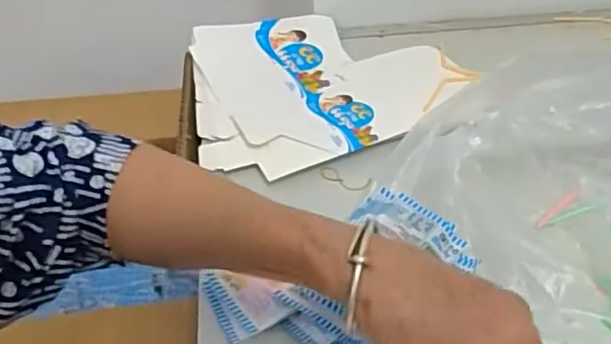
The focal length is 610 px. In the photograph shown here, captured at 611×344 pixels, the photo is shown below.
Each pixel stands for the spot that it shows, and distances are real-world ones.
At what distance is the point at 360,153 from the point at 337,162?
23 millimetres

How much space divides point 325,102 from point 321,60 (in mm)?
79

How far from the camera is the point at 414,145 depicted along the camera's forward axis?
0.52 meters

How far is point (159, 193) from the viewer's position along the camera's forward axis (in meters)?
0.34

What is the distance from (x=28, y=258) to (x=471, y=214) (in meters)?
0.32

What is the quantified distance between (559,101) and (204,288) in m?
0.32

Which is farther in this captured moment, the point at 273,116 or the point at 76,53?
the point at 76,53

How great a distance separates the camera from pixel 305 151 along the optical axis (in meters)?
0.57

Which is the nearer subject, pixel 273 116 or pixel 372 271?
pixel 372 271

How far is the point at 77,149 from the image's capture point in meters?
0.35

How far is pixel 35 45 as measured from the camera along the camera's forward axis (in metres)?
1.13

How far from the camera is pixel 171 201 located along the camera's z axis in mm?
332

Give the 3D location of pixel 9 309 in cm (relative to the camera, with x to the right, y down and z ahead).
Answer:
(-14.6, 6.8, 33.1)

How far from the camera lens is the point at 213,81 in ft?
2.20

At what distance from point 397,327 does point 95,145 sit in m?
0.20

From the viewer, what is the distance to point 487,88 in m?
0.50

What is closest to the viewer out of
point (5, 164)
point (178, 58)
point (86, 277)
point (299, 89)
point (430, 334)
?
point (430, 334)

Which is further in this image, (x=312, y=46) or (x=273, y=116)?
(x=312, y=46)

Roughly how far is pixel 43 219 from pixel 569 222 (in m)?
0.39

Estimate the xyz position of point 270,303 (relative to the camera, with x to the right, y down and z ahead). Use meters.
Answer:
(-0.022, 0.091, 0.438)

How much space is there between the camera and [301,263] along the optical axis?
0.29 m

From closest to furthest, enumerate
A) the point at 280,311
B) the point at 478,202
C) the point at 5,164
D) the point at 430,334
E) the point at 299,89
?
the point at 430,334
the point at 5,164
the point at 280,311
the point at 478,202
the point at 299,89

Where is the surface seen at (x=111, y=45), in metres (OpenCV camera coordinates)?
(-0.338, -0.225, 1.119)
